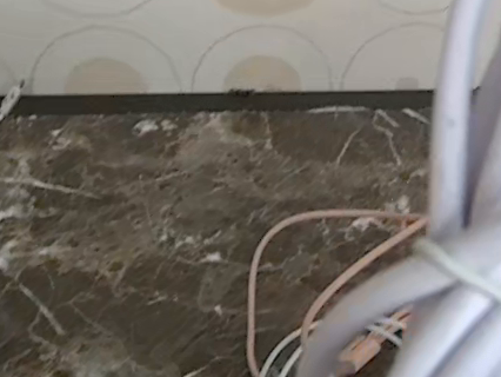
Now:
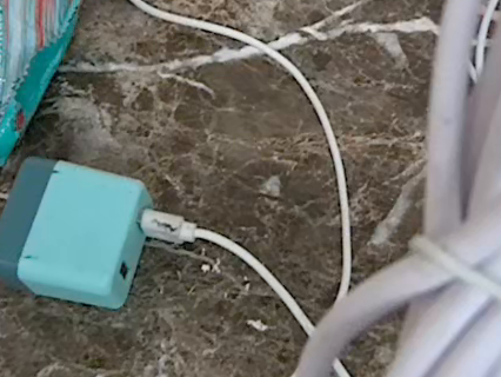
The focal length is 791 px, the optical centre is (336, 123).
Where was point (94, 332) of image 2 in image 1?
out of view
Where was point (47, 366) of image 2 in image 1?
out of view
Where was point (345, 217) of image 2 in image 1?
out of view
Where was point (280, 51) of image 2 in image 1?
out of view
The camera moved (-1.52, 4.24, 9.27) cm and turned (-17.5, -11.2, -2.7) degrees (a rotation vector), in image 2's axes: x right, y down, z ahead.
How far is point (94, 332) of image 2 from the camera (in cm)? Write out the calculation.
In image 1: out of view, so can't triangulate
Depth ≈ 28.1 cm
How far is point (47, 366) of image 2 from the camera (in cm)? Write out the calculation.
In image 1: out of view, so can't triangulate
Depth ≈ 27.6 cm
